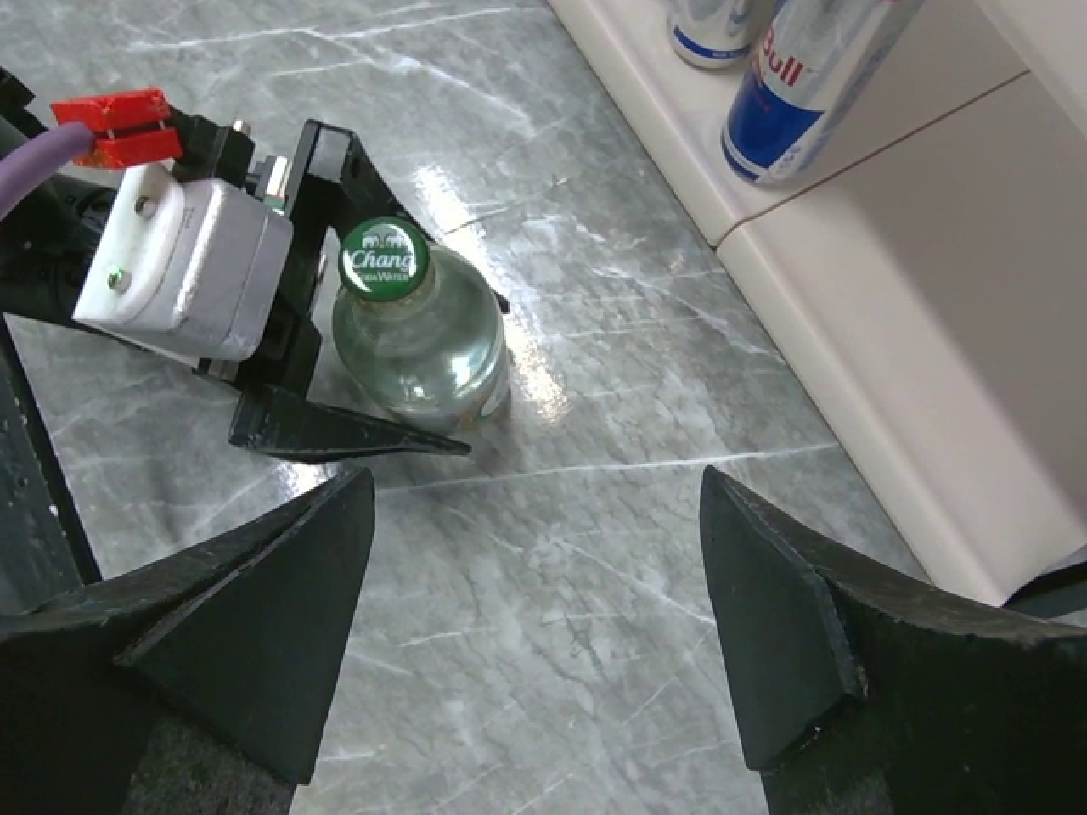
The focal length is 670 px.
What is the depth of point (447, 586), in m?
0.338
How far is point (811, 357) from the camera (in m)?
0.351
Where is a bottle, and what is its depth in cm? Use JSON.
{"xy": [416, 318], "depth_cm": 21.3}
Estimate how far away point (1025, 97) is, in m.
0.386
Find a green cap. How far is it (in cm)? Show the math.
Location: (386, 253)
Edges: (340, 259), (428, 259)
Apparent size = 428 - 340 = 88 px
True size ~ 2.6 cm
Depth = focal length * true size / apparent size = 670 * 2.6 / 88 = 19.8 cm
